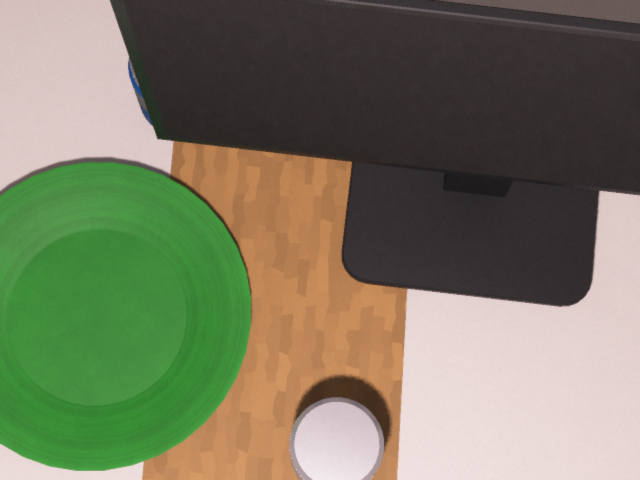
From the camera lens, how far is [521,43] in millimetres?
885

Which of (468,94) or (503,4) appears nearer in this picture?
(468,94)

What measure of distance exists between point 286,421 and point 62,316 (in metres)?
0.214

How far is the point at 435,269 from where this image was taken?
49.26 inches

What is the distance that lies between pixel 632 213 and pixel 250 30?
19.46 inches

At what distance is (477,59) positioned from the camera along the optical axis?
92.0 centimetres

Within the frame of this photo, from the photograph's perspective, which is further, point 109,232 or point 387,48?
point 109,232

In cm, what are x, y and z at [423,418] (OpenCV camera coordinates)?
(8.9, 15.3, 123.4)

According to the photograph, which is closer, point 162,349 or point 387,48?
point 387,48

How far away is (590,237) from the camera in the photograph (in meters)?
1.259

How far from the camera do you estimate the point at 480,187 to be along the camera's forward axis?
1245 mm

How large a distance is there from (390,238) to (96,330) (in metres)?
0.268

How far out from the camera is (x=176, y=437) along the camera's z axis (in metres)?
1.207

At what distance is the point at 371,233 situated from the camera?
1.258 m

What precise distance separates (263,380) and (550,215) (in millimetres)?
290

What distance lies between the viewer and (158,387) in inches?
48.43

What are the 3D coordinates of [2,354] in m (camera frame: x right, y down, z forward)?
(-0.273, 0.098, 1.234)

